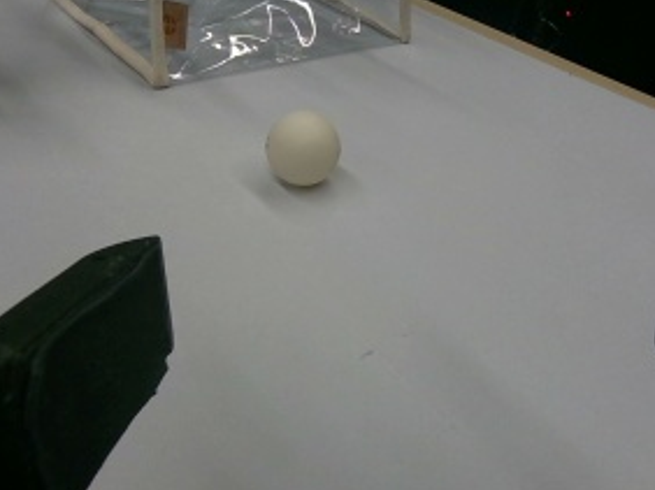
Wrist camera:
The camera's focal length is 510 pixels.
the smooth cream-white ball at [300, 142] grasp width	3.9 cm
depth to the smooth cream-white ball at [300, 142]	25.8 cm
